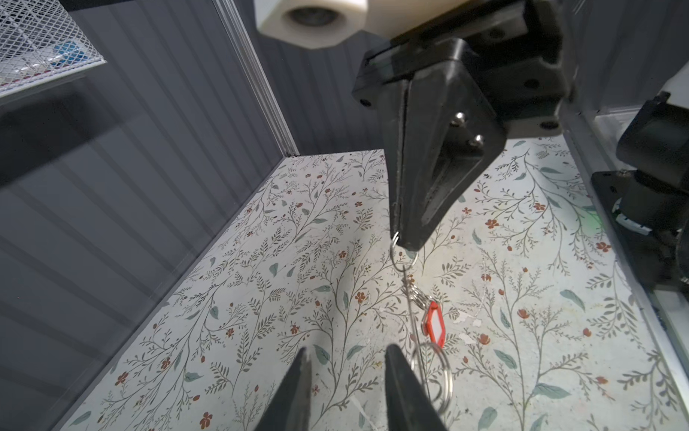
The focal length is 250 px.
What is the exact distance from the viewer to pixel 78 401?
0.409 metres

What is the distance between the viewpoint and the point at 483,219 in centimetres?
41.2

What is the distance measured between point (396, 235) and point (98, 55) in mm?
467

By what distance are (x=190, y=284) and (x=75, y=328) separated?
16.8 cm

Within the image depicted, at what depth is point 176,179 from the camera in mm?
557

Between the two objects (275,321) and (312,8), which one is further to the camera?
(275,321)

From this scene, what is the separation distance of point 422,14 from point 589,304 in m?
0.349

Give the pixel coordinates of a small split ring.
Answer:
[436, 373]

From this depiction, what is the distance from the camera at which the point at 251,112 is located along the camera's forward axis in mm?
739

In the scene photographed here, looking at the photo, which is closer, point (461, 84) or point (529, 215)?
point (461, 84)

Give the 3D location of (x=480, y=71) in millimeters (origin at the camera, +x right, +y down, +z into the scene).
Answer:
(64, -63, 117)

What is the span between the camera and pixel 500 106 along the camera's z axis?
0.424 feet

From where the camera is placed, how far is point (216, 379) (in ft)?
1.164

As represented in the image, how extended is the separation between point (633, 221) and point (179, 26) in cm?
85.8

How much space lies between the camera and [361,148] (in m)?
0.782

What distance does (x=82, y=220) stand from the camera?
1.391 feet

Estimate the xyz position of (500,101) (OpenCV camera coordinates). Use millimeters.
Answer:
(79, -54, 127)

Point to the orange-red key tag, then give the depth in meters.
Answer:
(434,324), 0.319 meters

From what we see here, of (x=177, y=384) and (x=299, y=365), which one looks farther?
(x=177, y=384)
